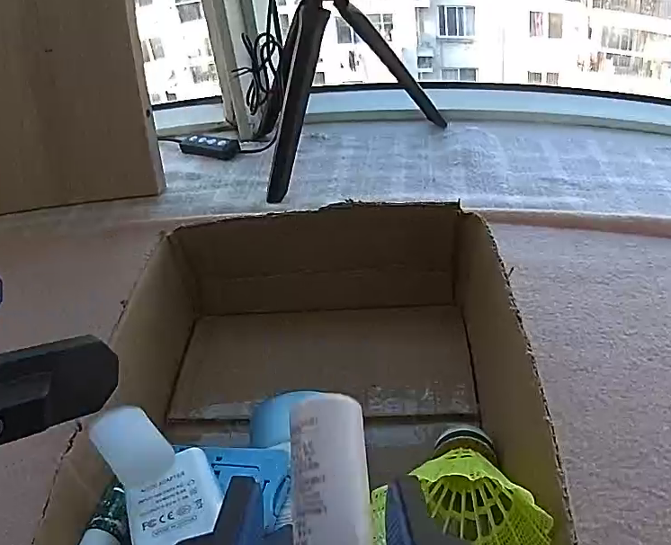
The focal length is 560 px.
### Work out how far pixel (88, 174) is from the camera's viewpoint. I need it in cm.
47.3cm

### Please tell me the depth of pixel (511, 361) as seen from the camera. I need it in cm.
21.3cm

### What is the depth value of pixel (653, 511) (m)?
0.197m

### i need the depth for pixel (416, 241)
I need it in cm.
29.2cm

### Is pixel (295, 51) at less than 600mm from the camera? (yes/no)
yes

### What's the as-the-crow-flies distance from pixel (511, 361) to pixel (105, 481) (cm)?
17.1cm

